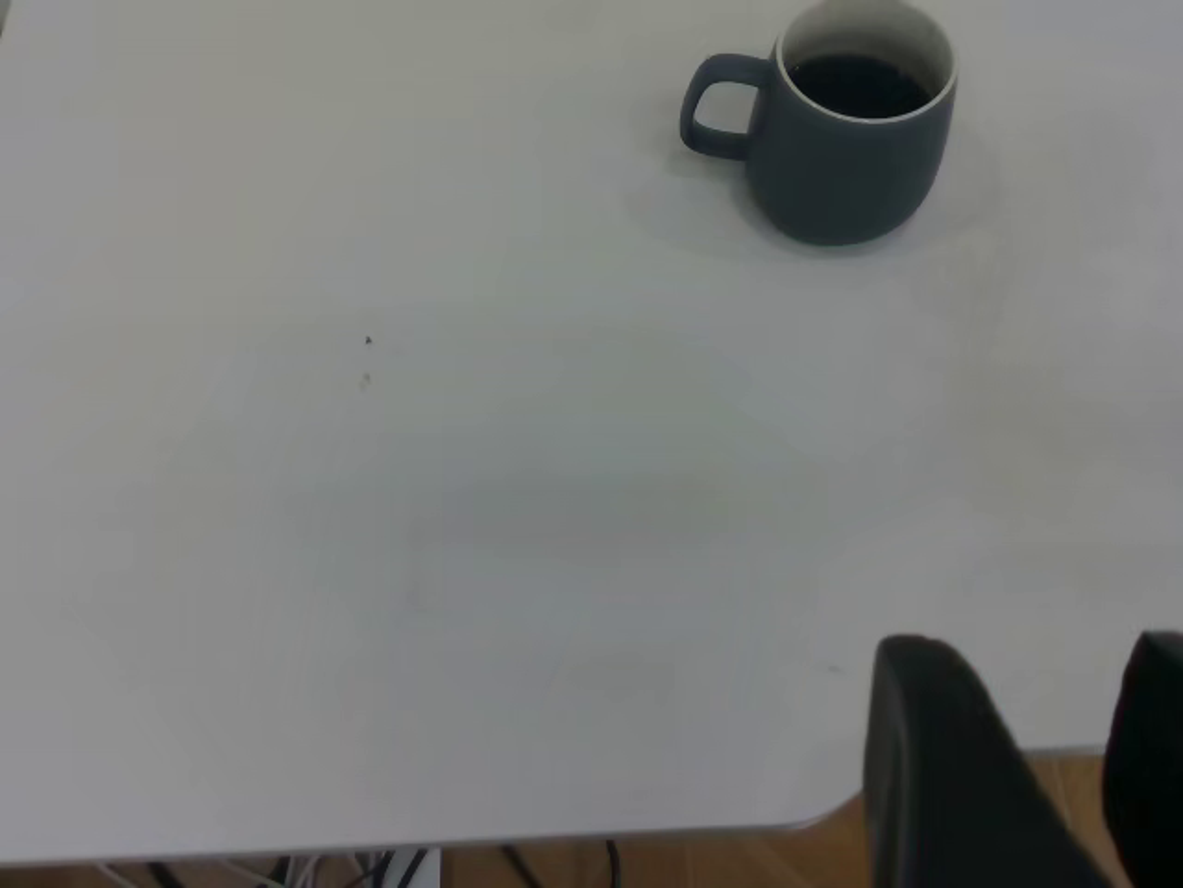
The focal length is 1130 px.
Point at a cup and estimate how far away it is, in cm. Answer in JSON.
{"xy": [851, 139], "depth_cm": 50.3}
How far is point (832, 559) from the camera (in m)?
0.506
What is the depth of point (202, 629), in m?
0.503
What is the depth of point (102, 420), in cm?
55.1
